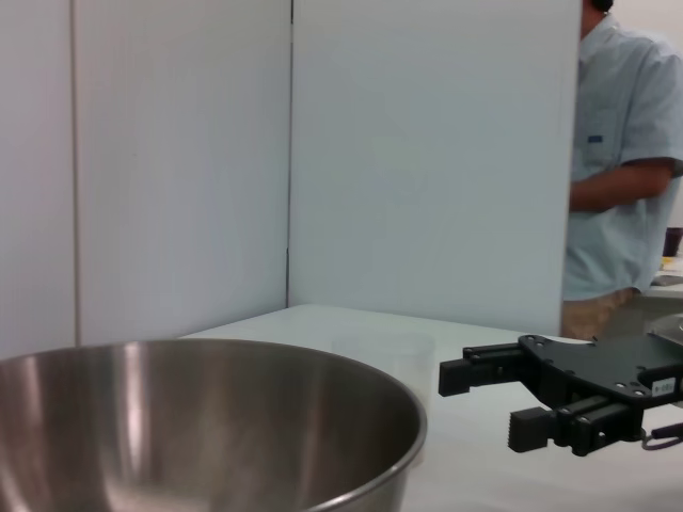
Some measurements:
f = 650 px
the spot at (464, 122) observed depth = 85.6 cm.
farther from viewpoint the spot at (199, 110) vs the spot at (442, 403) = The spot at (199, 110).
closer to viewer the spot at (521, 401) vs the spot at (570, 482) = The spot at (570, 482).
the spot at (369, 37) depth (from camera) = 89.4 cm.
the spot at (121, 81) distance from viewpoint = 65.8 cm.
